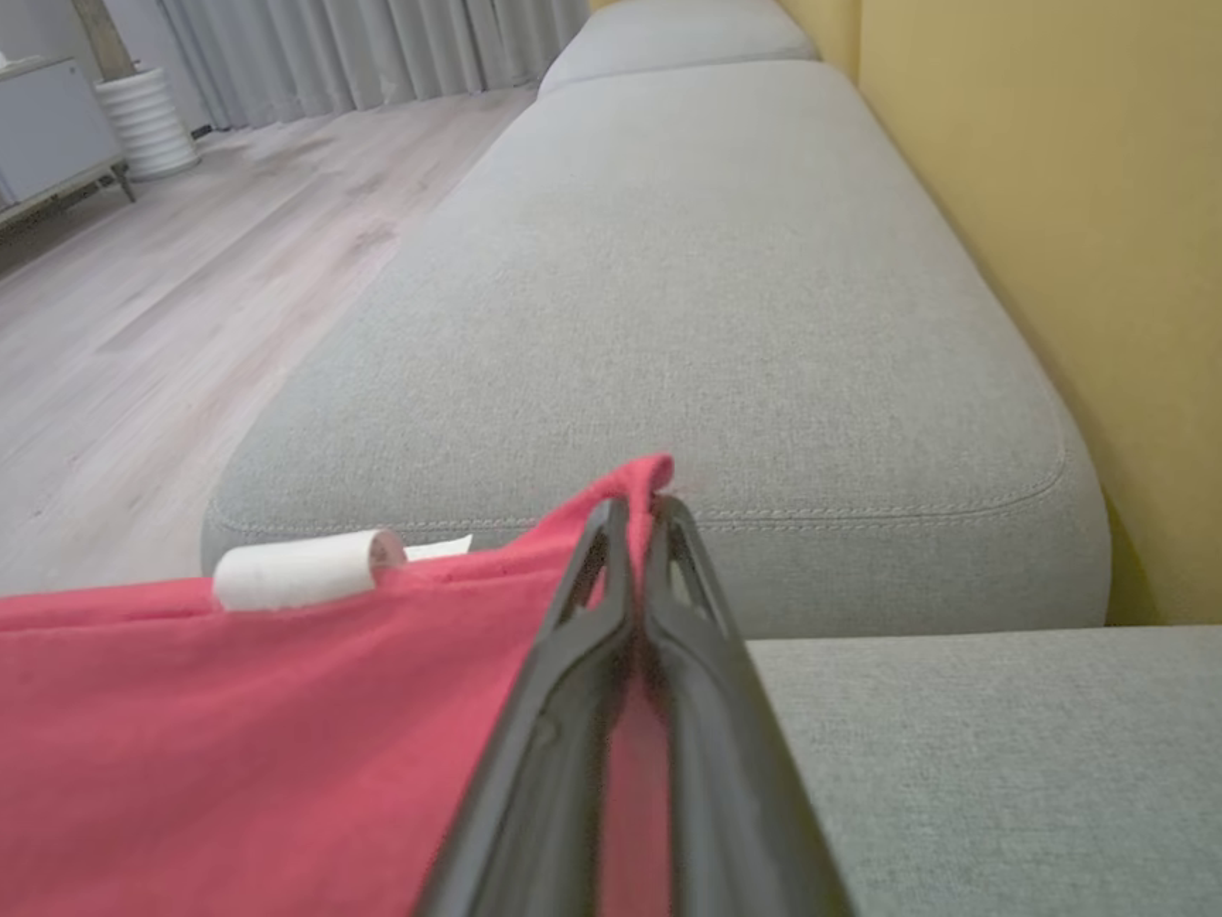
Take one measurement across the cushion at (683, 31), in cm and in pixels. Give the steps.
Actual size ≈ 49.7 cm
Edges: (566, 47), (789, 17)
Size in pixels = sqrt((789 - 566)^2 + (47 - 17)^2) = 225 px
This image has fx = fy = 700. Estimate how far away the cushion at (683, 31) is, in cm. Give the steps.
Depth = focal length * actual size / size in pixels = 700 * 49.7 / 225 = 154.6 cm
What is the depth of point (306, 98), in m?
3.157
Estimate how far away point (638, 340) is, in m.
0.451
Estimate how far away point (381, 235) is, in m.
1.777
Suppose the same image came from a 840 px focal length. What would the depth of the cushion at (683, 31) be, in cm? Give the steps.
Depth = focal length * actual size / size in pixels = 840 * 49.7 / 225 = 185.5 cm
